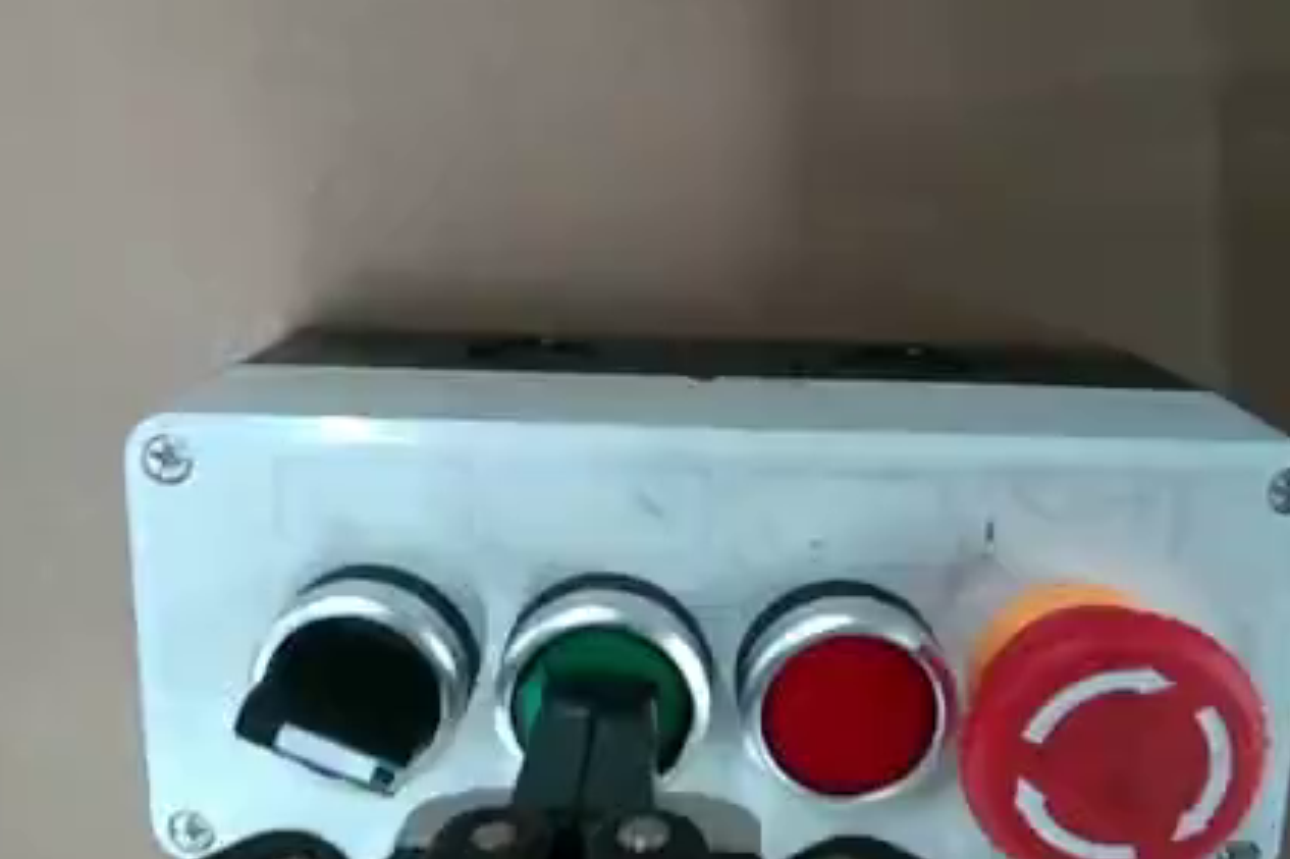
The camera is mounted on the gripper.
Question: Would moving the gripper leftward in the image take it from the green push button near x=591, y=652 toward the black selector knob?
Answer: Yes

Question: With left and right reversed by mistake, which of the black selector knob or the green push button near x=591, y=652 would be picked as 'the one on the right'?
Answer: The black selector knob

